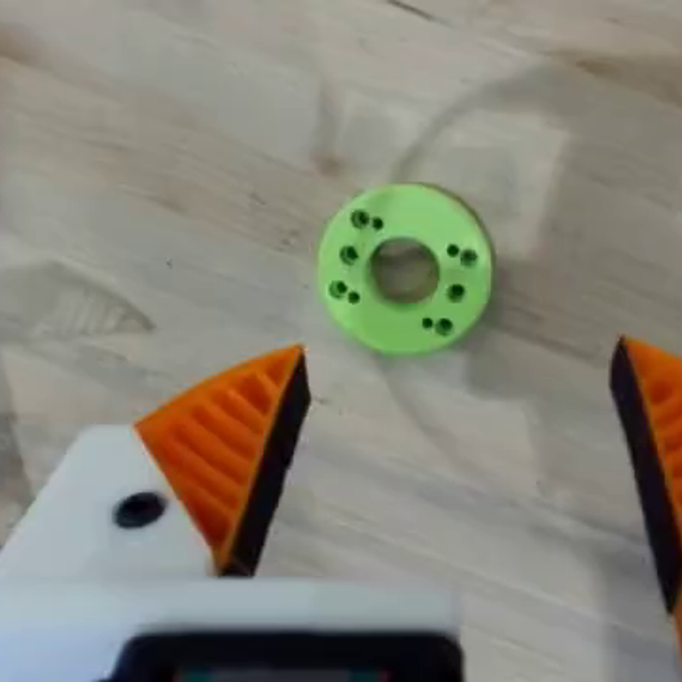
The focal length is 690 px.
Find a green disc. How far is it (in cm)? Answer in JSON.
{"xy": [404, 269], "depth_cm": 36.3}
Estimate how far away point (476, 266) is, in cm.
34.4
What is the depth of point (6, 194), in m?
0.377
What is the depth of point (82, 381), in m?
0.403
